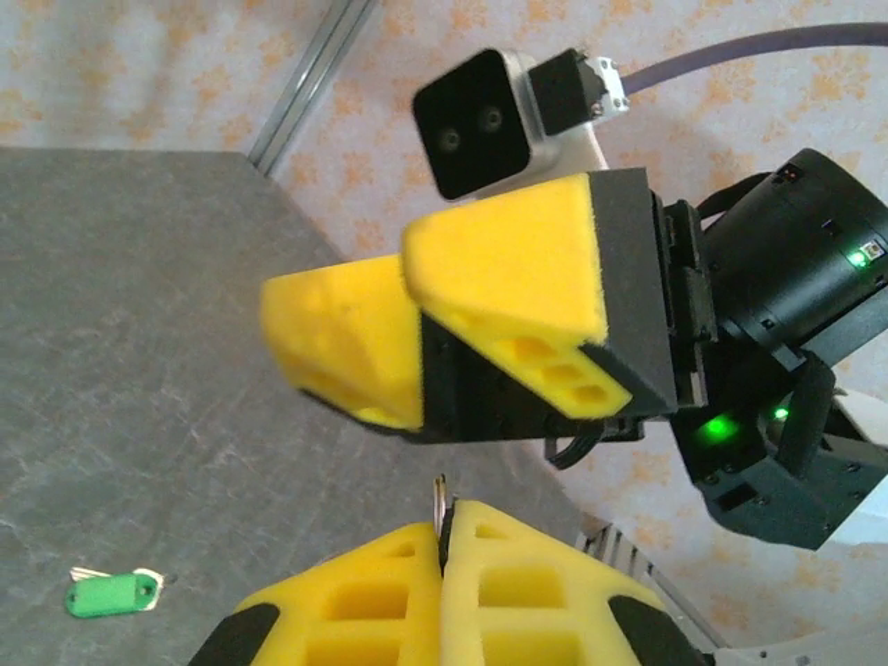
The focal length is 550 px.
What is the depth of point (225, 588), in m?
0.377
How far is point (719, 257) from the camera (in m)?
0.207
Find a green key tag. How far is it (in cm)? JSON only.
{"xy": [113, 593], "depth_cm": 33.0}
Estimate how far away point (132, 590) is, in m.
0.337
